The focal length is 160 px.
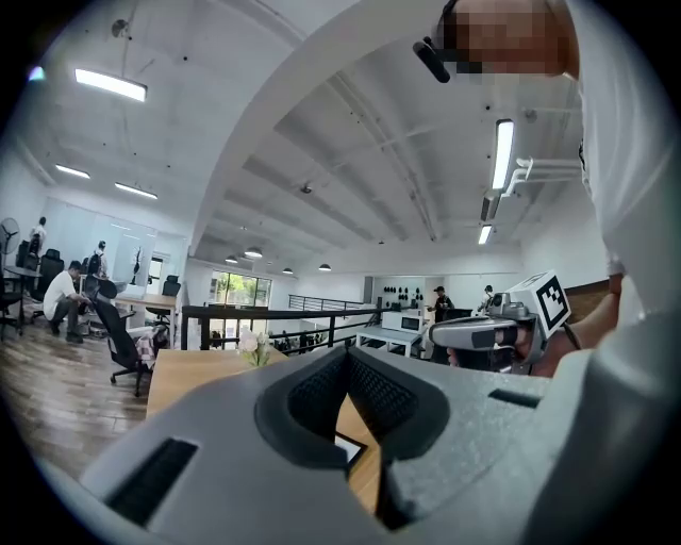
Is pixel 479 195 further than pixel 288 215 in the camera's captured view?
No

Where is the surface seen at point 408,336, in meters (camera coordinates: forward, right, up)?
(1.942, 0.874, -0.874)

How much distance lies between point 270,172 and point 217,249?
4.97m

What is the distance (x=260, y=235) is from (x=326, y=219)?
290.1 cm

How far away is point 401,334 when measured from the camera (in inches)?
80.47

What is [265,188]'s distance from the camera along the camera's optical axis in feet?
12.14

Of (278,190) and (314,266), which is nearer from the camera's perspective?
(278,190)

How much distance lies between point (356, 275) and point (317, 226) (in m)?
2.54

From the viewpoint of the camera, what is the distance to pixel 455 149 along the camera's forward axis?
1.85 metres

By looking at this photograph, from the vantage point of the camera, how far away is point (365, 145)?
2277 millimetres

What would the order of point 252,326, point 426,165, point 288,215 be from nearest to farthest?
point 426,165 → point 288,215 → point 252,326

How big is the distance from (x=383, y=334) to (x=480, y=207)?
12.518 ft

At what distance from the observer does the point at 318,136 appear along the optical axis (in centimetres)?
217.8

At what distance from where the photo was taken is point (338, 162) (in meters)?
2.75

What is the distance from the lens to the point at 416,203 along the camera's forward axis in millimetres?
3390

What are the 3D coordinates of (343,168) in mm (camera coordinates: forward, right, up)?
(2961, 28, 2091)

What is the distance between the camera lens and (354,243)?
6961 mm

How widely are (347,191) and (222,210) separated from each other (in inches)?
160.22

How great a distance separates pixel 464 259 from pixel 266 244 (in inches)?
314.09

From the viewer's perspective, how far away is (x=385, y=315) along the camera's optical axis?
8.125 ft

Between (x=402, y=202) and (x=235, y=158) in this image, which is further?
(x=402, y=202)

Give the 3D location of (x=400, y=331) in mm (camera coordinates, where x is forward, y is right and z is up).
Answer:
(2231, 877, -909)

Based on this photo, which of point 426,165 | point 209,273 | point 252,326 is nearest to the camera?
point 426,165
